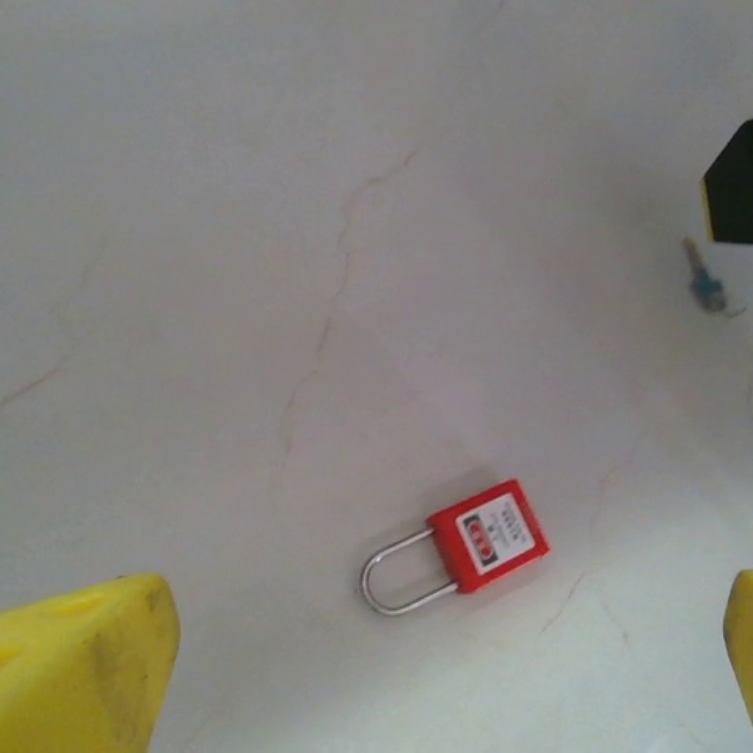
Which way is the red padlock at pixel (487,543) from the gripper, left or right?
right

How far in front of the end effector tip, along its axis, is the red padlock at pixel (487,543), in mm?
150

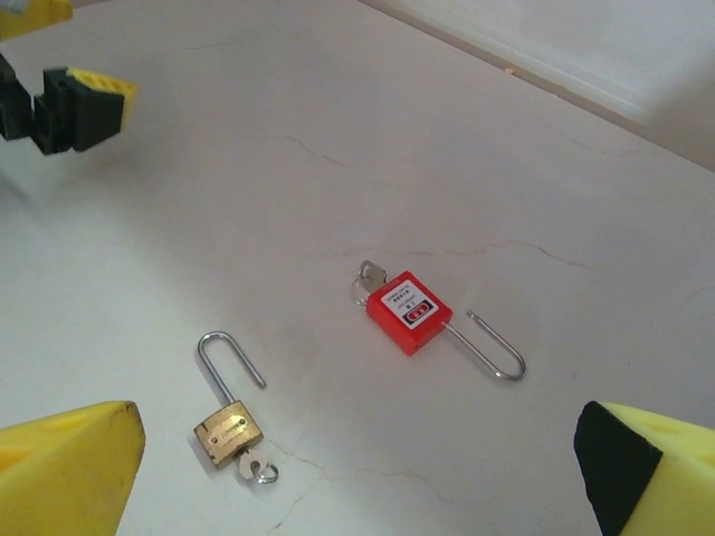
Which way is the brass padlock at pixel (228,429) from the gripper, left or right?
left

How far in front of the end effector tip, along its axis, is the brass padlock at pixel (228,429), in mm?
108

